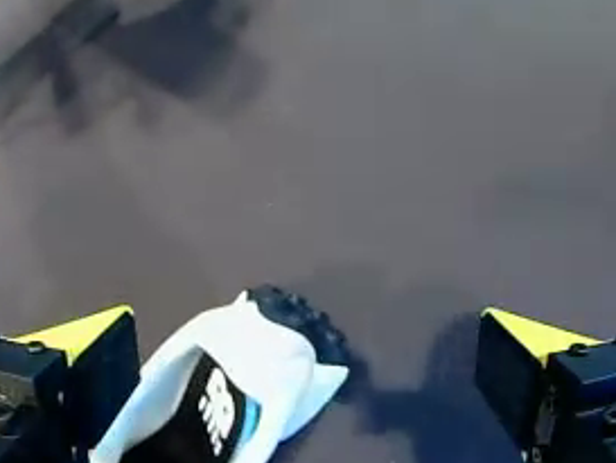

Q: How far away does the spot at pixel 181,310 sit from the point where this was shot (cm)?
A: Roughly 35.6cm.
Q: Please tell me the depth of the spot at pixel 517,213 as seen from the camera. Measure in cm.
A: 30.9cm, roughly.
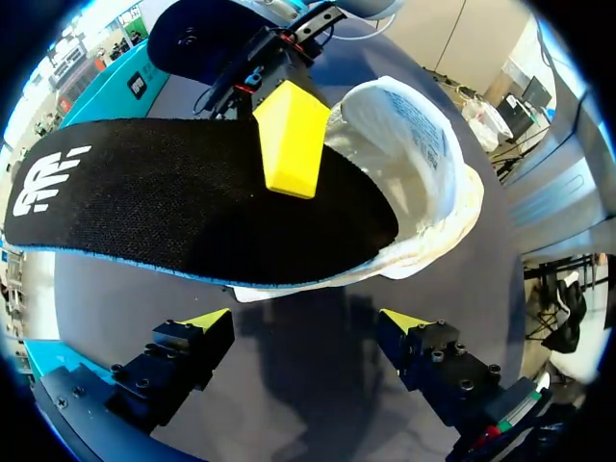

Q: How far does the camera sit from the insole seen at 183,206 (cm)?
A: About 4.9cm.
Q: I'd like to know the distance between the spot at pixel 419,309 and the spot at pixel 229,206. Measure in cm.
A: approx 20.5cm
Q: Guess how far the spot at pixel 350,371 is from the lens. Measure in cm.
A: That's 16.4cm.
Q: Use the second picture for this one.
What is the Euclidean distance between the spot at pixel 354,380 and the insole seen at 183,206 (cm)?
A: roughly 20.6cm
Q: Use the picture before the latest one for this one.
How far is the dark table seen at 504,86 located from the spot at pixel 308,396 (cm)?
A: The distance is about 26.1cm.
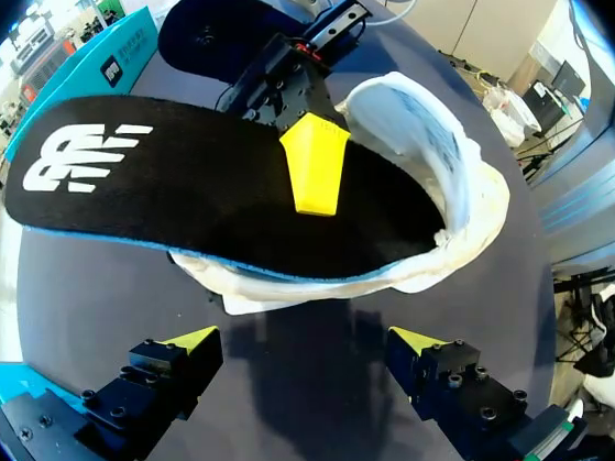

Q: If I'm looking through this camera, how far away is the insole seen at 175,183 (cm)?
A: Maybe 6.2cm.
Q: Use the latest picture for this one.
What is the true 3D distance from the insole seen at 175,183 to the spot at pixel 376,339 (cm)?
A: ~18.3cm
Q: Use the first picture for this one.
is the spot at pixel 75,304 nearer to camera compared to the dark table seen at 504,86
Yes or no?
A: no
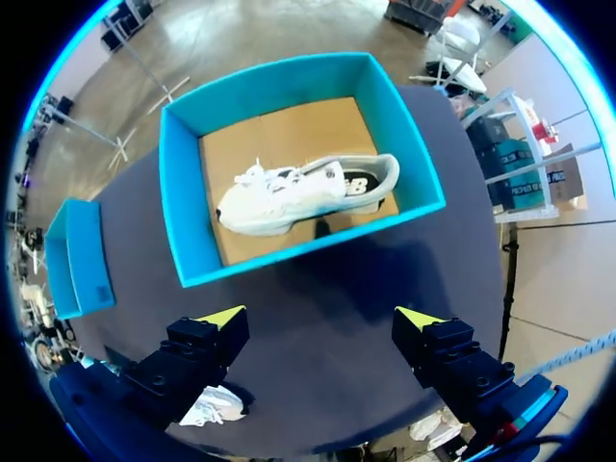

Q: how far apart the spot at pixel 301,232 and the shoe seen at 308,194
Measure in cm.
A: ~11.8cm
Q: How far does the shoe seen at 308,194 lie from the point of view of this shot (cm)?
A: The camera is 25.9cm from the shoe seen at 308,194.
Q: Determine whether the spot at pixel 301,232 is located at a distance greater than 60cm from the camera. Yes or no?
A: no
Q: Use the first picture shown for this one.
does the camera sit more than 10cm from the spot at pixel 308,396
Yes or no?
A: yes
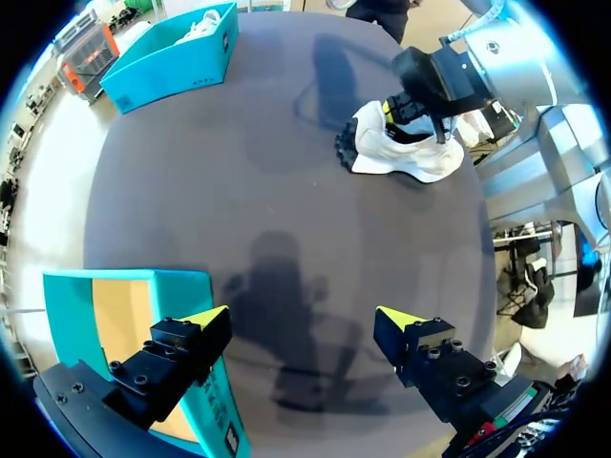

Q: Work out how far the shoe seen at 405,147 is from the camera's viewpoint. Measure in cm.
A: Roughly 25.2cm.
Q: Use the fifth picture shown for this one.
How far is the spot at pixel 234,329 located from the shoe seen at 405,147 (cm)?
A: Roughly 36.5cm.
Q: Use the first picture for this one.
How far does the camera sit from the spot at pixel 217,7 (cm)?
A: That's 40.6cm.
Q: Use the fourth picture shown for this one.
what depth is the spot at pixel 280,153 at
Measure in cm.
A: Somewhere near 36.1cm.
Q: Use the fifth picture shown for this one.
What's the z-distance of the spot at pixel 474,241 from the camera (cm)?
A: The depth is 34.3cm.
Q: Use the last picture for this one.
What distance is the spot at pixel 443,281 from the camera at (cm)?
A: The spot at pixel 443,281 sits about 31.3cm away.
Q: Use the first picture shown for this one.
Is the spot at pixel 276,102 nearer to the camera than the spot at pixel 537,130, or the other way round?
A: The spot at pixel 537,130 is the nearer one.
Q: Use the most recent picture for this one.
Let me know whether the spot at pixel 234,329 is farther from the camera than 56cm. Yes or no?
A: no
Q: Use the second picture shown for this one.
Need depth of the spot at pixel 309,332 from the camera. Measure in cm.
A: Roughly 17.5cm.
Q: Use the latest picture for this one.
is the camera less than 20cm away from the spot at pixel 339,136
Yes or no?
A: no
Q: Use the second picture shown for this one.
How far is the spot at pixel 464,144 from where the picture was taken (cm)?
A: The camera is 24.4cm from the spot at pixel 464,144.
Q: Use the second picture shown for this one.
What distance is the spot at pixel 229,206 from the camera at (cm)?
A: Close to 5.8cm.
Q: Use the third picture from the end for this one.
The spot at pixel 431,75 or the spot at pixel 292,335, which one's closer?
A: Looks like the spot at pixel 292,335.
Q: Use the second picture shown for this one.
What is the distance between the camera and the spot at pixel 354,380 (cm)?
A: It's roughly 16.0cm from the lens.
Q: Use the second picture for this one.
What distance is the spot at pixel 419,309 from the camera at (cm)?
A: I'd estimate 17.9cm.
